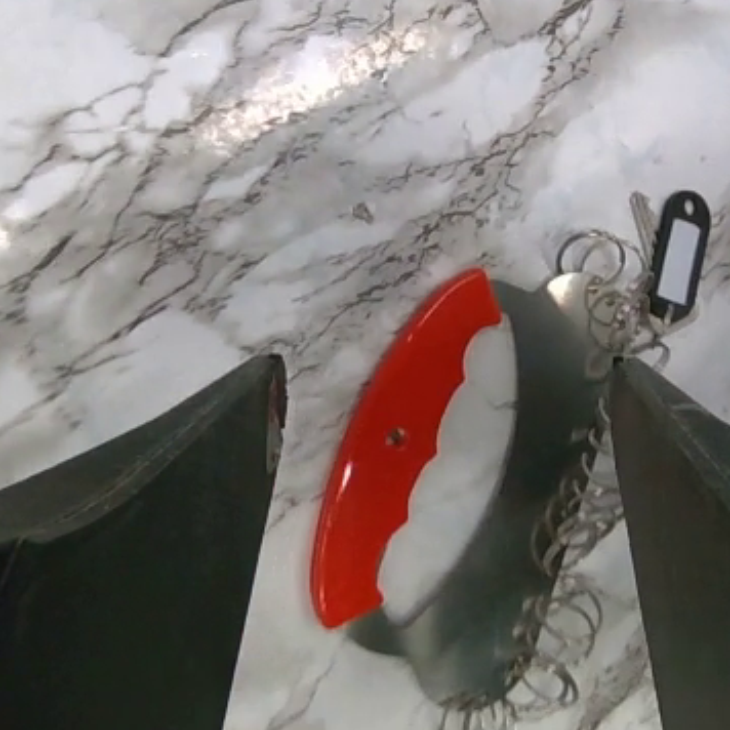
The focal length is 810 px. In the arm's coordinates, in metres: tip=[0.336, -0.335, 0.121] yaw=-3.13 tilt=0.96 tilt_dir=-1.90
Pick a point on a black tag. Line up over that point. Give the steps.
Black tag: at (675, 255)
Spot straight below the gripper: (313, 339)
Error right in the picture ≈ 0.134 m
Error up in the picture ≈ 0.026 m
Picture right, in the arm's axes = (cos(yaw), sin(yaw)) = (cos(-3.13), sin(-3.13)) = (-1.000, -0.012)
Picture up, in the arm's axes = (-sin(yaw), cos(yaw)) = (0.012, -1.000)
Move = error right * picture right + error up * picture up = 0.134 * (-1.000, -0.012) + 0.026 * (0.012, -1.000) = (-0.134, -0.028) m
New position = tip + move = (0.336, -0.335) + (-0.134, -0.028) = (0.202, -0.363) m
Distance to move = sqrt((-0.134)^2 + (-0.028)^2) = 0.137 m
Lined up before moving (within 0.02 m)? 0.137 >= 0.02, so no
